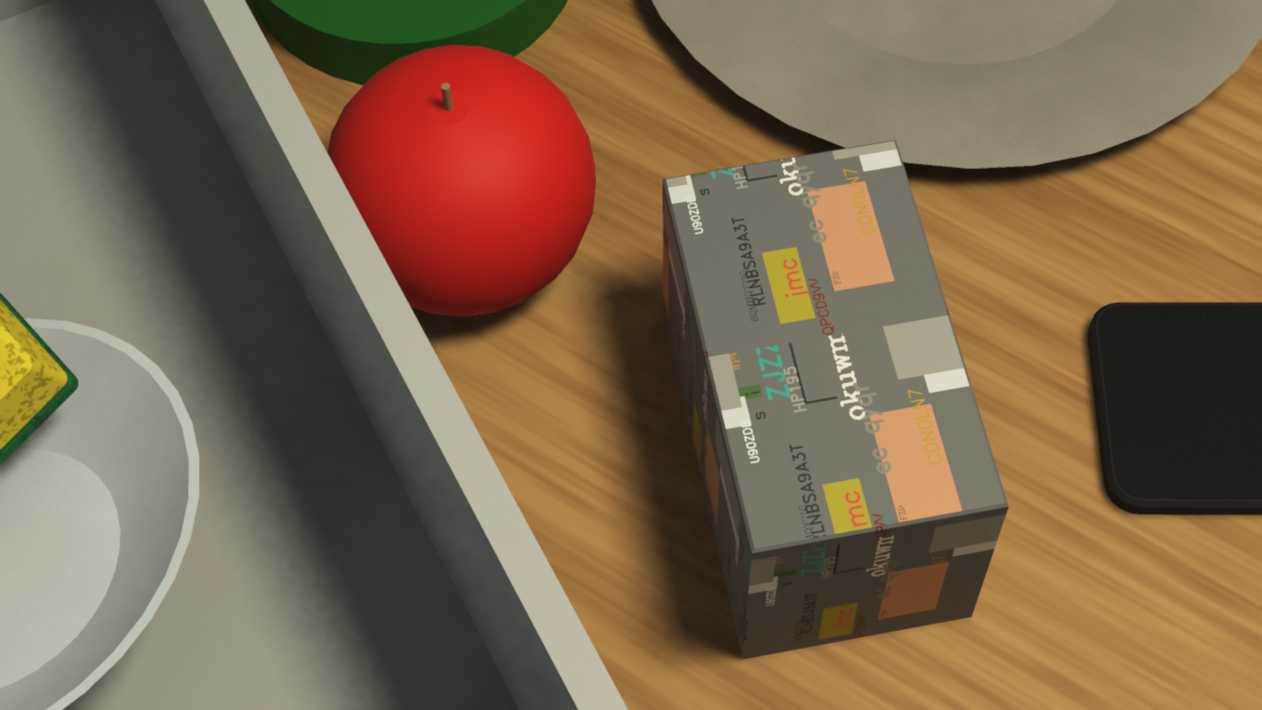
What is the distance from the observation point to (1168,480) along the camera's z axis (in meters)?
0.605

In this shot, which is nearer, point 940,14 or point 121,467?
point 121,467

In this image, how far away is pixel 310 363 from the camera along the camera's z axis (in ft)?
2.080

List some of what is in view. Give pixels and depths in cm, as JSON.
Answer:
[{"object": "box", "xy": [827, 399], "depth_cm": 54.3}]

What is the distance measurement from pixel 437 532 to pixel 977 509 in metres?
0.151

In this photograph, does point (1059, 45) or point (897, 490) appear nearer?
point (897, 490)

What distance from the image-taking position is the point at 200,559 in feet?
1.979

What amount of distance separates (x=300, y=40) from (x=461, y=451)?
0.241 metres

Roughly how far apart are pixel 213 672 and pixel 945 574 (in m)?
0.205

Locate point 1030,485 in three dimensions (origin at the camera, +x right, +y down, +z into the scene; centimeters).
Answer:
(11.8, 3.8, 61.4)

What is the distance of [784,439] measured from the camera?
538 mm

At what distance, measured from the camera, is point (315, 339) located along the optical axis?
638 millimetres

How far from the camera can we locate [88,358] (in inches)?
23.42

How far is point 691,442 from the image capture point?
622mm

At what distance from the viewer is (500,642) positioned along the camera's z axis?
548mm

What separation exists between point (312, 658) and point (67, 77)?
0.739 feet

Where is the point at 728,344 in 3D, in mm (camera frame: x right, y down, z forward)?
(26, -3, 552)

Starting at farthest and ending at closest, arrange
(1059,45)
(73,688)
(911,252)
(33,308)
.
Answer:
1. (1059,45)
2. (33,308)
3. (911,252)
4. (73,688)
